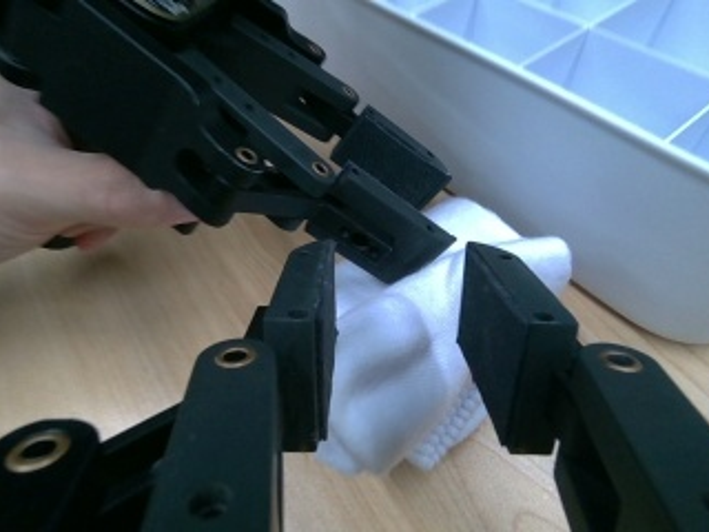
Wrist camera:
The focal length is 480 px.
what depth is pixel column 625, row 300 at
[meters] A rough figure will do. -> Approximately 0.17m
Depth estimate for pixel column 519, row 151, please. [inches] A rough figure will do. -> Approximately 7in
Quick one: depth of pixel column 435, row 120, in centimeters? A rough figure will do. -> Approximately 21cm
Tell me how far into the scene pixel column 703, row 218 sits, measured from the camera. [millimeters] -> Approximately 133mm
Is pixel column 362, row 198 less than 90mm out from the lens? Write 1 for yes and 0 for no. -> 0
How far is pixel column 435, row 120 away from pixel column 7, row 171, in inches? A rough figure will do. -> Approximately 6in
